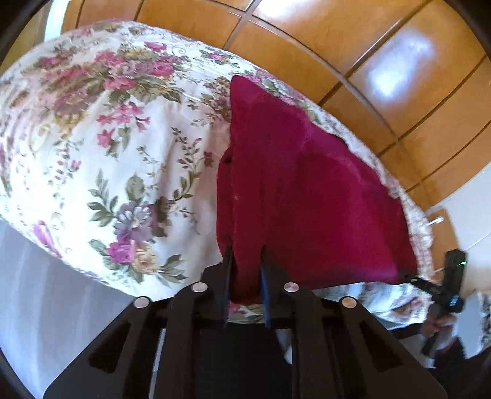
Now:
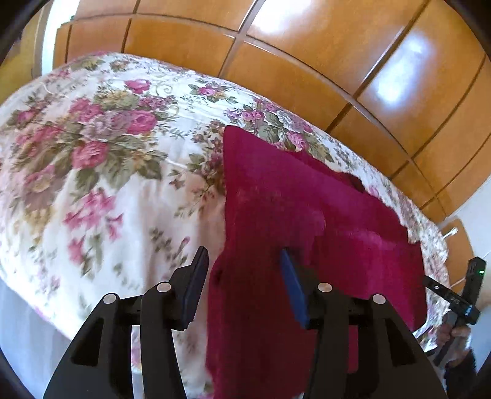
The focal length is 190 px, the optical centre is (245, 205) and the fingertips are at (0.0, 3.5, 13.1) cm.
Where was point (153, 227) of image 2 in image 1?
[174, 127]
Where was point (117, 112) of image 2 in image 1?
[139, 61]
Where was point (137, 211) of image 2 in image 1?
[162, 116]
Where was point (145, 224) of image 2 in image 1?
[168, 124]
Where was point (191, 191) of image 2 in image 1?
[204, 113]
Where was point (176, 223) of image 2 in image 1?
[192, 129]
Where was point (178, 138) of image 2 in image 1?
[192, 83]
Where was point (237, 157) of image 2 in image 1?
[242, 96]
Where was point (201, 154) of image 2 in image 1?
[210, 95]
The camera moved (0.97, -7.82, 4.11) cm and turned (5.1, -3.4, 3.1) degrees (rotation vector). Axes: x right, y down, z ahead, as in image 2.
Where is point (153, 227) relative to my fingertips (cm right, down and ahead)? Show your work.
Match in image 1: (174, 127)
Lens distortion: too large to triangulate
Depth ≈ 14.3 cm
Right of the camera ≈ -7.6 cm
Down from the camera ≈ 1.8 cm
Offset = (right, down, depth) - fingertips = (-7.6, 1.8, 14.3) - (0.0, 3.5, 13.1) = (-7.6, -1.7, 1.2) cm
Would the fingertips close on that exact spot? no
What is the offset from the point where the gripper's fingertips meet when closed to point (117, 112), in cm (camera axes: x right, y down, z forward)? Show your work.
Match in image 1: (139, 61)
Lens distortion: too large to triangulate
Depth ≈ 20.2 cm
Right of the camera ≈ -18.5 cm
Down from the camera ≈ -13.5 cm
Offset = (right, down, depth) - fingertips = (-18.5, -13.5, 20.2) - (0.0, 3.5, 13.1) = (-18.5, -17.0, 7.1) cm
Would the fingertips close on that exact spot? no
